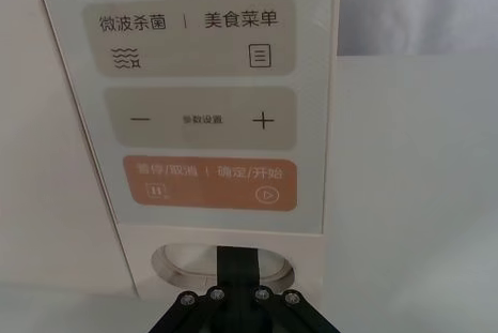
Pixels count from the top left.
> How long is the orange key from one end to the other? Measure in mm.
Around 59mm, longest side.
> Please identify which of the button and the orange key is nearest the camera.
The orange key is closest.
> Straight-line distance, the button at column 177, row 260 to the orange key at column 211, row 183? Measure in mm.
Close to 50mm.
